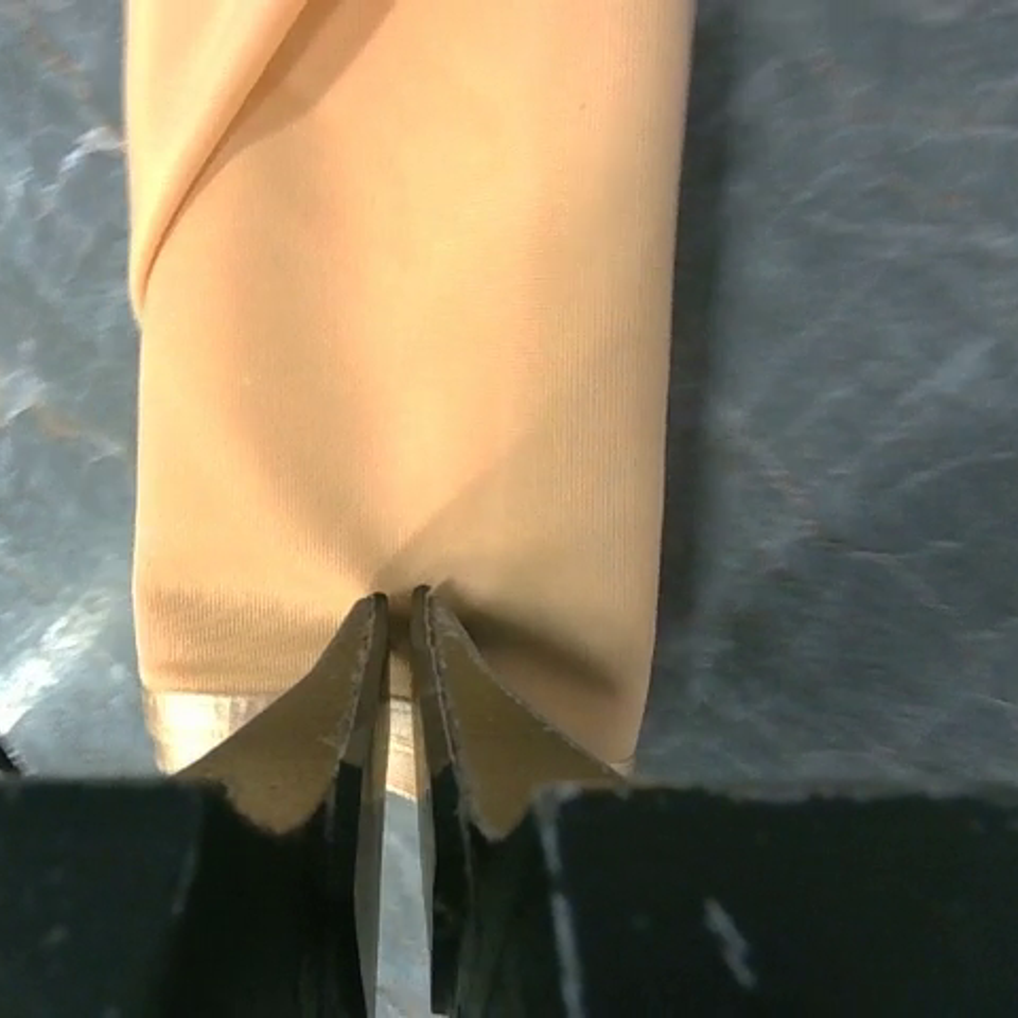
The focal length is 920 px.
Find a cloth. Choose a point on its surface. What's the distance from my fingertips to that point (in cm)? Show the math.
Where the fingertips would meet: at (401, 615), depth ≈ 15.0 cm
Cloth: at (406, 153), depth ≈ 14.0 cm
Ahead = object depth - fingertip depth = 14.0 - 15.0 = -1.0 cm
Right of the fingertips ≈ 0.1 cm
Down from the fingertips ≈ -7.1 cm
Straight-line distance = sqrt(ahead^2 + right^2 + down^2) = sqrt((-1.0)^2 + 0.1^2 + (-7.1)^2) = 7.2 cm
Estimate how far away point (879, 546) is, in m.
0.132
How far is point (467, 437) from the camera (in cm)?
14.2
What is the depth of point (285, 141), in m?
0.143
